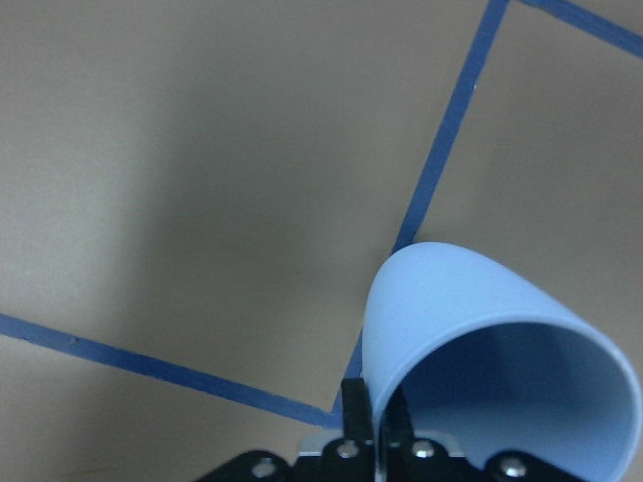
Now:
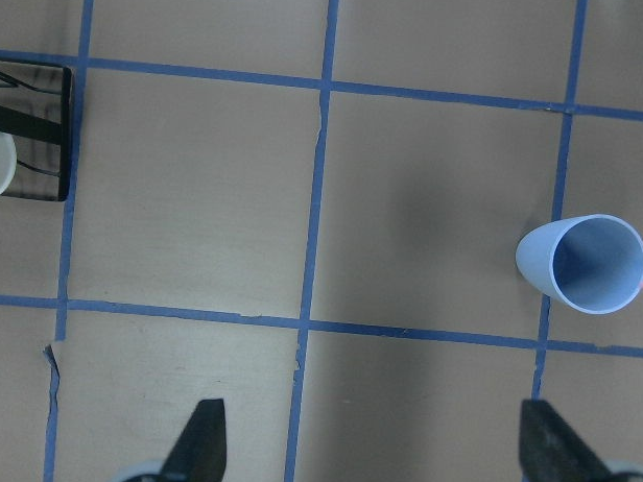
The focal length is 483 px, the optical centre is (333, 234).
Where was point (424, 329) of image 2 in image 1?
[115, 347]
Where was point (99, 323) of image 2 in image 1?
out of view
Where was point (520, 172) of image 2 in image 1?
[381, 87]
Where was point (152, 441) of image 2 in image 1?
out of view
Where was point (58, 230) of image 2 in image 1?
out of view
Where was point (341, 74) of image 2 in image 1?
out of view
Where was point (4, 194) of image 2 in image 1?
out of view
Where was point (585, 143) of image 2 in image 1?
[520, 66]
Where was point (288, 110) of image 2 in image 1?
out of view
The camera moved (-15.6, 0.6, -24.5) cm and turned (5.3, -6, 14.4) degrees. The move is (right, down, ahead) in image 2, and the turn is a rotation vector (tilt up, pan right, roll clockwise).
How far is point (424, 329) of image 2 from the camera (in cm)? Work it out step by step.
Match in image 1: (115, 347)
Lens distortion: small
Corrected for the turn = (115, 347) rotated by (-5.3, 6, -14.4) degrees = (207, 434)
Shift in x = 207 - 424 = -217 px
Pixels from centre = 207 - 333 = -126 px
Depth = (focal length * move right - pixels from centre * move ahead) / shift = (483 * (-15.6) - (-126) * (-24.5)) / (-217) = (-7534.8 - 3087) / (-217) = -10621.8 / (-217) = 48.9 cm
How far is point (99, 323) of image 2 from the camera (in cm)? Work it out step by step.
Match in image 1: out of view, so can't triangulate
Depth by eye ~ 48.3 cm
